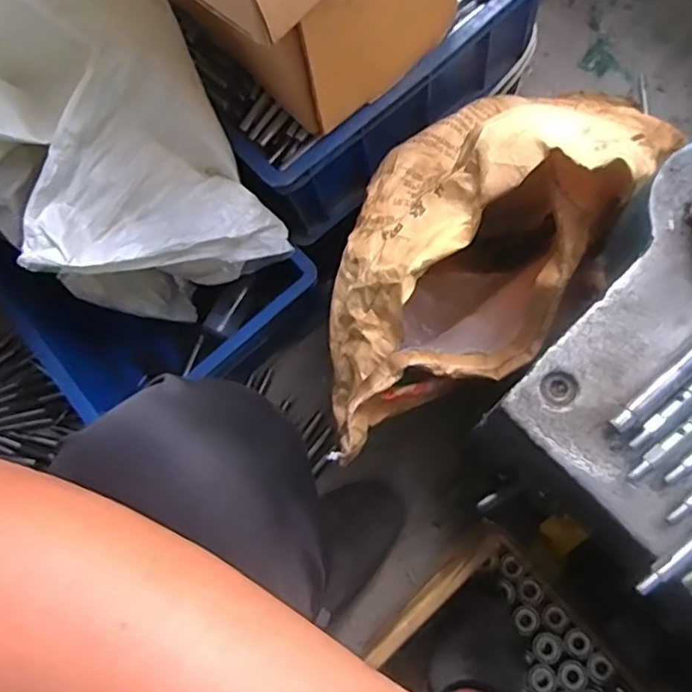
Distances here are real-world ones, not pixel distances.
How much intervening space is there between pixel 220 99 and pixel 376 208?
189mm

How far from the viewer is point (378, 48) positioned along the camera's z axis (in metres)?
0.517

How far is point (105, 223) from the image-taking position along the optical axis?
0.558 metres

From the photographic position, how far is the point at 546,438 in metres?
0.333

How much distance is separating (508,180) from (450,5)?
0.251 m

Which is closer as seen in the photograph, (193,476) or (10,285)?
(193,476)

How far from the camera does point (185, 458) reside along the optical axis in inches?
11.43

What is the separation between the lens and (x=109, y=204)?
1.820 ft

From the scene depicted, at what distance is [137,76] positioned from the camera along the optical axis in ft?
1.748

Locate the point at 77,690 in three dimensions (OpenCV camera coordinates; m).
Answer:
(-0.082, 0.105, 0.206)

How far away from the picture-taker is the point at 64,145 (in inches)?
20.86

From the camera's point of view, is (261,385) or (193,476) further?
(261,385)

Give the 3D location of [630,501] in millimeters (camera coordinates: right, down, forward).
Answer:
(156, 84, 320)

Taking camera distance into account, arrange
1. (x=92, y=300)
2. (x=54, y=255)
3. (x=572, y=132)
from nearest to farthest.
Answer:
1. (x=572, y=132)
2. (x=54, y=255)
3. (x=92, y=300)

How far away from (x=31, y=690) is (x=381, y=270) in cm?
36.1

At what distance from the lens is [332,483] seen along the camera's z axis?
0.777 meters

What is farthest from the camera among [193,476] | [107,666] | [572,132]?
[572,132]

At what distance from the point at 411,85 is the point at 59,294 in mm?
596

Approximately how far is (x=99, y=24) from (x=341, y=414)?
1.305ft

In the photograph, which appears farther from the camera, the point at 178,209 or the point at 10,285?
the point at 10,285

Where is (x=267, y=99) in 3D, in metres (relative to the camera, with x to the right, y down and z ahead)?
(-0.078, -0.249, 0.593)

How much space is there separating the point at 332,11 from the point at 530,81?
0.553 meters

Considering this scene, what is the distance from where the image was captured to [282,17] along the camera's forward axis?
348 mm
